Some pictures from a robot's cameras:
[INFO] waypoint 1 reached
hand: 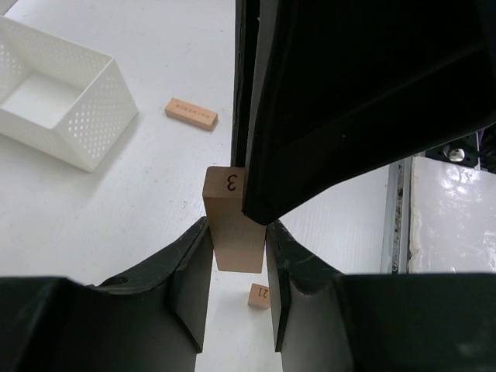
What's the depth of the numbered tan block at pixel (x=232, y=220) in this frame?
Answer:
12.3 cm
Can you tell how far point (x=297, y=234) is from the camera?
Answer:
38.3 cm
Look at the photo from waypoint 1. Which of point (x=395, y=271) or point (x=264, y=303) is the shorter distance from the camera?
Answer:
point (x=264, y=303)
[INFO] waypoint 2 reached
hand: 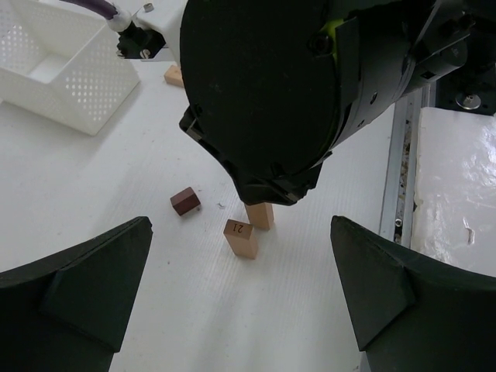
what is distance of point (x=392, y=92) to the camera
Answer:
11.6 cm
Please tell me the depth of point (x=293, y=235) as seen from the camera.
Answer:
34.0 cm
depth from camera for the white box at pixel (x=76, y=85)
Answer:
37.3 cm
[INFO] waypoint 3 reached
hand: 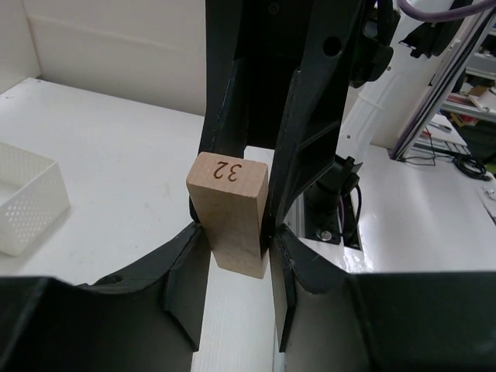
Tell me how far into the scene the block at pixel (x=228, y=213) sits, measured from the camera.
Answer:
11.0 cm
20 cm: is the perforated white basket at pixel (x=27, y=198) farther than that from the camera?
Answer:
yes
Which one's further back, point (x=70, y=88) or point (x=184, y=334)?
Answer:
point (x=70, y=88)
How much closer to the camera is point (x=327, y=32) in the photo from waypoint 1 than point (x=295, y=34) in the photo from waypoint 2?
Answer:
2.1 cm
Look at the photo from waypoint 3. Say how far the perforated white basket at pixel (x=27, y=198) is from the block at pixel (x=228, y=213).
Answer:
43.8 cm
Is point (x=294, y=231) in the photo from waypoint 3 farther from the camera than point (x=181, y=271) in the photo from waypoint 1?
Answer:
yes
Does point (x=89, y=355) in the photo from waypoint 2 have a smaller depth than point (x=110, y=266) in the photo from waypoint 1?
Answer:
yes
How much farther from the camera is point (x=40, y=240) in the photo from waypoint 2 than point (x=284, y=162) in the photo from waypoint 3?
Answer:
24.4 cm
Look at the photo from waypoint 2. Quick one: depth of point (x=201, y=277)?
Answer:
32.8 cm
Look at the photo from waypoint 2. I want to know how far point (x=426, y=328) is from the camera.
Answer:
6.8 cm
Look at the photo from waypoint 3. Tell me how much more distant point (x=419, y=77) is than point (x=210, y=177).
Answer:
64.4 cm
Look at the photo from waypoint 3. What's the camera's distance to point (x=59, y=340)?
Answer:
4.2 cm
